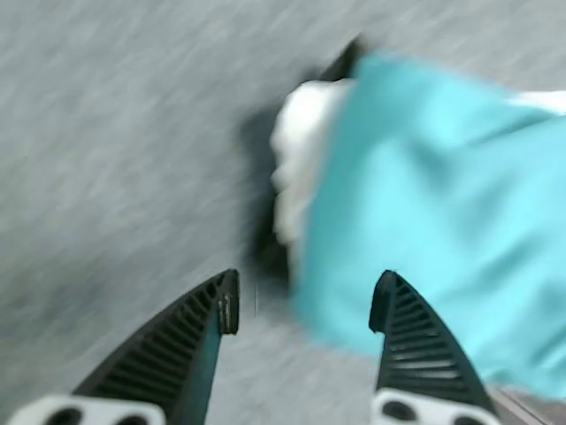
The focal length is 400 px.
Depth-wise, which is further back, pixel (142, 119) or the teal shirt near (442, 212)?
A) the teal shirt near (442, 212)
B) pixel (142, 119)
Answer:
B
